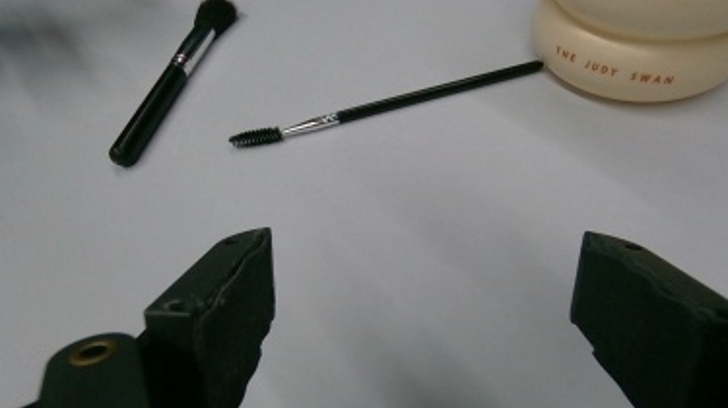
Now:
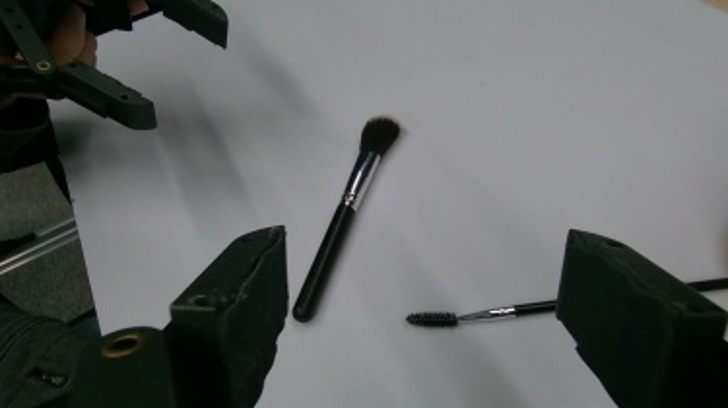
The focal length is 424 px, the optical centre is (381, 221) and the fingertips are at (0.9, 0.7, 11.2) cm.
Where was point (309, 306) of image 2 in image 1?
[128, 147]
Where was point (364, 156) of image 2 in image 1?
[198, 28]
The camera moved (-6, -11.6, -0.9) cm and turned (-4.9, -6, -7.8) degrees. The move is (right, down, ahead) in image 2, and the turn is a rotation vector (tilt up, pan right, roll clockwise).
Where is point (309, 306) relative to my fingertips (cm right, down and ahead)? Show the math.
Same point in image 1: (128, 147)
Lens distortion: small
With the camera's turn undone = (128, 147) rotated by (4.9, 6, 7.8) degrees = (194, 84)
Shift in y = 84 - 306 = -222 px
Pixels from centre = 84 - 221 = -137 px
Depth = (focal length * move down - pixels from centre * move ahead) / shift = (424 * (-11.6) - (-137) * (-0.9)) / (-222) = (-4918.4 - 123.3) / (-222) = -5041.7 / (-222) = 22.7 cm
Right of the camera = (x - centre x) * depth / focal length = (309 - 381) * 22.7 / 424 = -3.9 cm
Down from the camera = (y - centre y) * depth / focal length = (306 - 221) * 22.7 / 424 = 4.6 cm
Offset = (right, down, depth) - fingertips = (-3.9, 4.6, 22.7) - (0.9, 0.7, 11.2) = (-4.8, 3.9, 11.5) cm
Would the fingertips close on that exact spot? no
